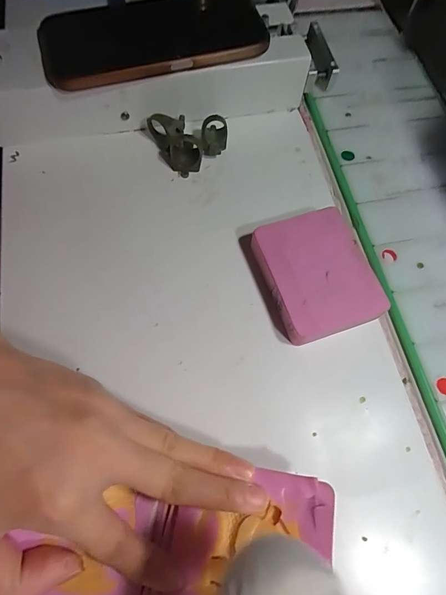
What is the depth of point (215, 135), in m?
0.273
